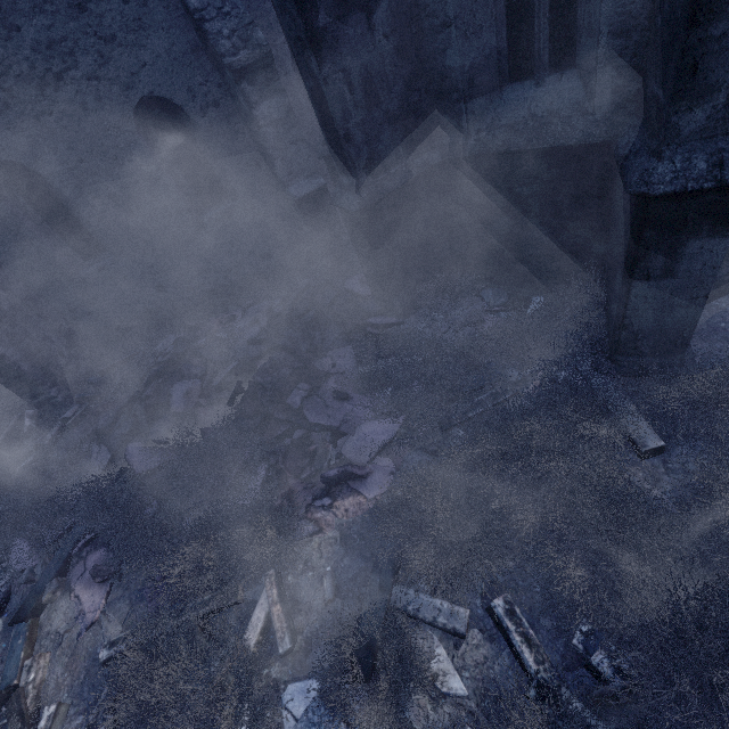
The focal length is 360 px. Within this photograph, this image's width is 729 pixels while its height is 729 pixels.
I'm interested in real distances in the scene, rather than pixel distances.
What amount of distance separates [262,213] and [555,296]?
5.73m

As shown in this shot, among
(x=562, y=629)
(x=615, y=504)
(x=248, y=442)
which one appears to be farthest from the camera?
(x=248, y=442)

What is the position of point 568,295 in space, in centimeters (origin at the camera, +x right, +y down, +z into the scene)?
(259, -87, 462)

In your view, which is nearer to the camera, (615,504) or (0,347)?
(615,504)

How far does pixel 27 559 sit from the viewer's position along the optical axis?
5.06 m

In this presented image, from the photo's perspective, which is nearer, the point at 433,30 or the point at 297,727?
the point at 297,727

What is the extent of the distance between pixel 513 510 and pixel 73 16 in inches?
341

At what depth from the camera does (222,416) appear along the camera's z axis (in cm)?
568

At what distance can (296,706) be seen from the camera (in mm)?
3172

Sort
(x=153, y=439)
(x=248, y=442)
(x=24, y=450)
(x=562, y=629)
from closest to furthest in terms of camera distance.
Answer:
(x=562, y=629) → (x=248, y=442) → (x=153, y=439) → (x=24, y=450)

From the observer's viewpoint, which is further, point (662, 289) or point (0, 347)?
point (0, 347)

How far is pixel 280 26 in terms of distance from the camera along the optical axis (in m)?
6.23

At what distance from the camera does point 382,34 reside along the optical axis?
12.5ft

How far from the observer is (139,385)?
7281 millimetres

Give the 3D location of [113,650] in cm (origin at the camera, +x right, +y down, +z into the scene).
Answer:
(-273, 311, 396)

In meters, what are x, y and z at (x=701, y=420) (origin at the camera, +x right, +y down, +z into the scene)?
(3.35, 0.56, 3.63)

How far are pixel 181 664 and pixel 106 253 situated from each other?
7657mm

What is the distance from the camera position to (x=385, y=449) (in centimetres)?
458

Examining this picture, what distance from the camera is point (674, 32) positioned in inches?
95.6

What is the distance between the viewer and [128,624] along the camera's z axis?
4.23m

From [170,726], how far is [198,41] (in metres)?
8.51

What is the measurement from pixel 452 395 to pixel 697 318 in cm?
250

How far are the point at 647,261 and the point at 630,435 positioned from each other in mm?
1691
